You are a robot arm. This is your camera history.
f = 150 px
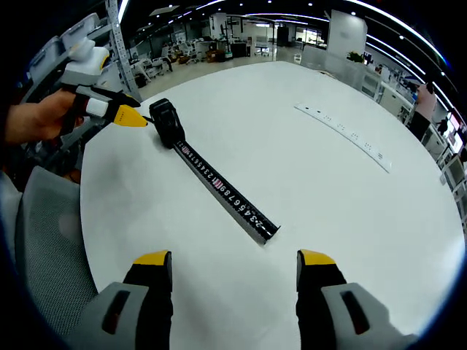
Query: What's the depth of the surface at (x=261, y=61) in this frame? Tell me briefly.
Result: Around 349.4 cm.
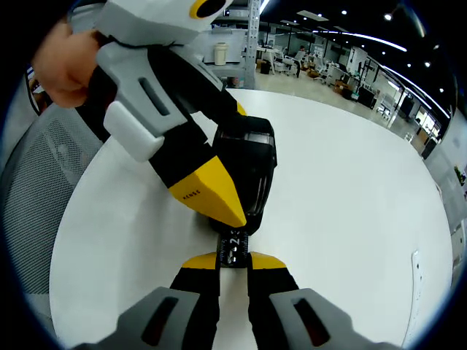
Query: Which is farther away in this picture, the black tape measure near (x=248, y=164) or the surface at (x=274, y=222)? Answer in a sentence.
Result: That would be the surface at (x=274, y=222).
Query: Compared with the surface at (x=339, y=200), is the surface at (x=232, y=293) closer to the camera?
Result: yes
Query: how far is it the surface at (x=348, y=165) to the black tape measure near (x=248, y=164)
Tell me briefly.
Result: Roughly 21.1 cm.
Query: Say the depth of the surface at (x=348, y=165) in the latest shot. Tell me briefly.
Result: Depth: 20.7 cm.
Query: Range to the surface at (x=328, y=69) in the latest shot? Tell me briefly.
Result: 332.5 cm, roughly.
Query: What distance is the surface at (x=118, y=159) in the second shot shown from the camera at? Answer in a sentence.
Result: I'd say 19.5 cm.
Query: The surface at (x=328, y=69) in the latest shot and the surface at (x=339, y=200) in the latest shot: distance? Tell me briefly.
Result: Close to 552.9 cm.
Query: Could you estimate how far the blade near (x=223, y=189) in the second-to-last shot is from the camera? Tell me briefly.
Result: Maybe 20.8 cm.
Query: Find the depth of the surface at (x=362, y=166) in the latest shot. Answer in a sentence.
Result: I'd say 21.0 cm.
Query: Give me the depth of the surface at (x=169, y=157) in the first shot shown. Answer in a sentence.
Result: Its depth is about 26.6 cm.
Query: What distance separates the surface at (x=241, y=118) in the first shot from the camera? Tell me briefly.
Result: Around 32.5 cm.
